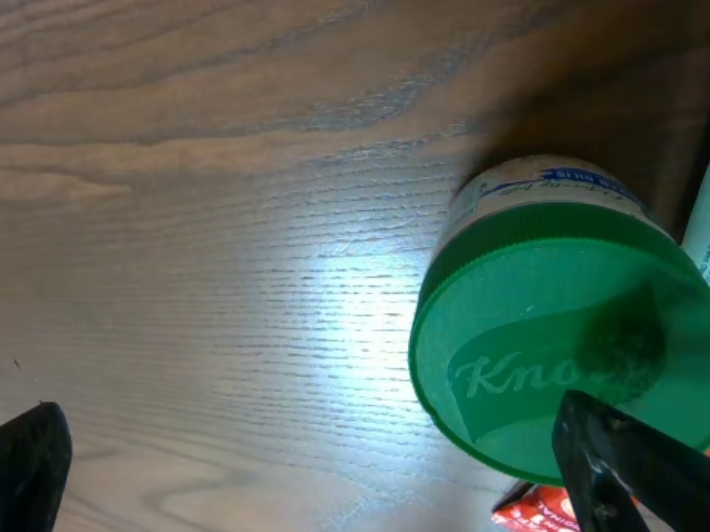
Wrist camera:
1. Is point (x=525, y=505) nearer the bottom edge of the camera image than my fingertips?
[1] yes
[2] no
[1] yes
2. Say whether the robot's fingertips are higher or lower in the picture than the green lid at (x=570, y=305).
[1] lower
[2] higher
[1] lower
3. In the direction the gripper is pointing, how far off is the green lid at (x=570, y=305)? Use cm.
1.7 centimetres
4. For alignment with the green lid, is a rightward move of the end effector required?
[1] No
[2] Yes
[2] Yes
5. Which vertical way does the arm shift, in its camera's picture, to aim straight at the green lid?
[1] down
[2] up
[2] up
